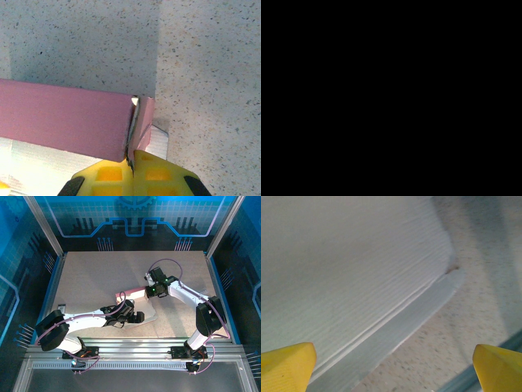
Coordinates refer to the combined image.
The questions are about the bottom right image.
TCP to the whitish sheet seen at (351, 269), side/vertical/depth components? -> 37 millimetres left, then 29 millimetres up, then 64 millimetres forward
